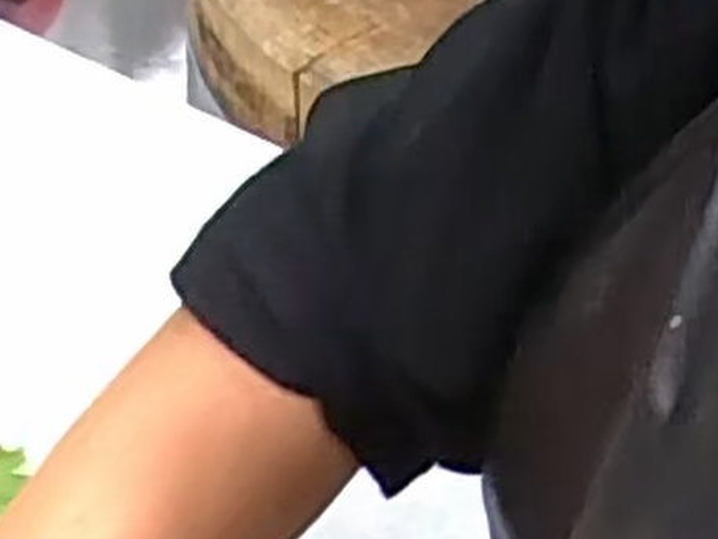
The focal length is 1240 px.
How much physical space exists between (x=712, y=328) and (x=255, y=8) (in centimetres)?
43.2

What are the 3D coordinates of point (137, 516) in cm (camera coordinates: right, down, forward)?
(-5.9, 6.5, 33.9)

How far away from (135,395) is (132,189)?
0.290m

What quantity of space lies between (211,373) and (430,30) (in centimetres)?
30.0

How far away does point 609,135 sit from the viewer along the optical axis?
0.904 feet

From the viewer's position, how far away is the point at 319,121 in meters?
0.376

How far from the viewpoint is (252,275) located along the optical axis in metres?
0.355

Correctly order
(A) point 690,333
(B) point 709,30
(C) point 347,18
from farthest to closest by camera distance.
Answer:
(C) point 347,18
(B) point 709,30
(A) point 690,333

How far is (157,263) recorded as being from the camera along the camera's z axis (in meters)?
0.628

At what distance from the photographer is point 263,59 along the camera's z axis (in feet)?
1.962

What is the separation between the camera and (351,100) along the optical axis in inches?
14.59

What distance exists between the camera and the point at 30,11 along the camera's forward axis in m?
0.769

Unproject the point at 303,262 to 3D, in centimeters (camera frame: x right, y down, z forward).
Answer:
(-1.5, -0.2, 34.3)

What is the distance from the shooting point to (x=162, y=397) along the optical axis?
1.144 ft

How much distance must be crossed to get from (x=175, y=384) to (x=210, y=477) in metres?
0.027

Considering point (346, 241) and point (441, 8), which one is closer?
point (346, 241)

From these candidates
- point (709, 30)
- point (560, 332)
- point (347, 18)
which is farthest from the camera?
point (347, 18)

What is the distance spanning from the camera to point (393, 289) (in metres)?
0.324

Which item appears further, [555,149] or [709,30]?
[555,149]

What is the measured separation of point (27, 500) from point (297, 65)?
0.958 ft

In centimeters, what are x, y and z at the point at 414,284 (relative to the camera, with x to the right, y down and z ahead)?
(1.4, 0.4, 32.0)

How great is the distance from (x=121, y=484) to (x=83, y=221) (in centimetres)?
31.1
